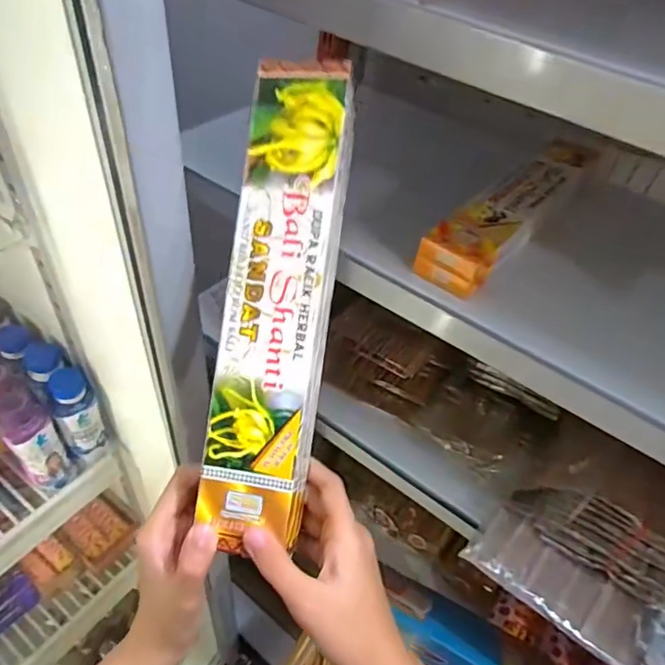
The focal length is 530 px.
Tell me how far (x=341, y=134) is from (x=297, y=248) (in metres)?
0.071

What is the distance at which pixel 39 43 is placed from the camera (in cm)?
38.4

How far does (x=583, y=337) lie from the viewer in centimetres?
56.3

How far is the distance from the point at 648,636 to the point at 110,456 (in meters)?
0.597

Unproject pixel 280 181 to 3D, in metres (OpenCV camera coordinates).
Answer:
(-0.032, -0.088, 0.326)

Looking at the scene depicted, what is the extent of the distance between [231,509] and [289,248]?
157 mm

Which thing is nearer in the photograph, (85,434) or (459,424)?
(85,434)

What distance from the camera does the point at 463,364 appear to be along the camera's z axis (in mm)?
691

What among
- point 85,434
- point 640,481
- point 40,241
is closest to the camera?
point 40,241

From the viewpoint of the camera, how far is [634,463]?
54.2 cm

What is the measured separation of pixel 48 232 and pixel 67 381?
18.5 centimetres

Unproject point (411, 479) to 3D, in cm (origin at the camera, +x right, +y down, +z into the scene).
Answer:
(9.5, 17.9, 63.9)

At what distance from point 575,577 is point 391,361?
0.304 meters

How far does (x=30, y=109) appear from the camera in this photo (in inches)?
15.65

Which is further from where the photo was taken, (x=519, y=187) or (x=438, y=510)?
(x=438, y=510)

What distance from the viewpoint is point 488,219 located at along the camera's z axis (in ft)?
1.665

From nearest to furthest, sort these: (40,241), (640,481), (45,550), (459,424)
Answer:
(40,241), (640,481), (459,424), (45,550)

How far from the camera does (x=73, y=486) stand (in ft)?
1.959

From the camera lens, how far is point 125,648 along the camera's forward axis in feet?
1.018

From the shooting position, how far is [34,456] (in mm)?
550

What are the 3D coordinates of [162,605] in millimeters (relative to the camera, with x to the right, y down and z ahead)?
(-102, 164, 301)

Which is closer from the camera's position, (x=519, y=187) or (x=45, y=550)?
(x=519, y=187)

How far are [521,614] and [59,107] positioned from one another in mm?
832
